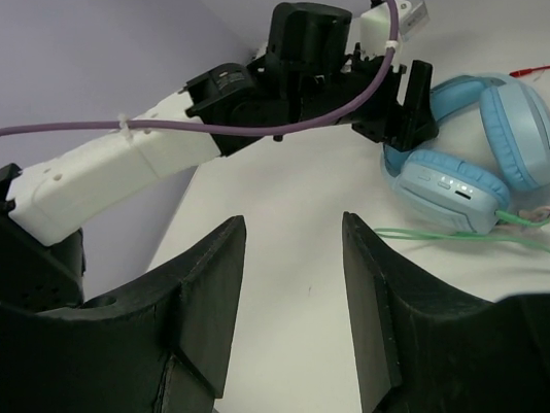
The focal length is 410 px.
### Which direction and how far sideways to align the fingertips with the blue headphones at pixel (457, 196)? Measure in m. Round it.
Right: 0.14 metres.

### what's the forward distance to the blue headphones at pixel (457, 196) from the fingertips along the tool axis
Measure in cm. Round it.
Around 14 centimetres.

